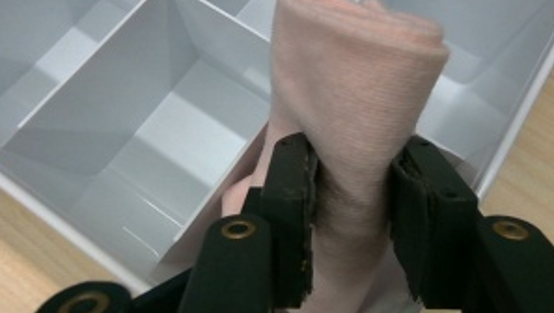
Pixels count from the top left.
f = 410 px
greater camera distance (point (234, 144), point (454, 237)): Point (234, 144)
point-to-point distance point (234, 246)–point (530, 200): 7 inches
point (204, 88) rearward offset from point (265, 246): 5 inches
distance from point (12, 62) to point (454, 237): 8 inches
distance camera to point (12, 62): 7 inches
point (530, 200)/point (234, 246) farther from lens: Point (530, 200)
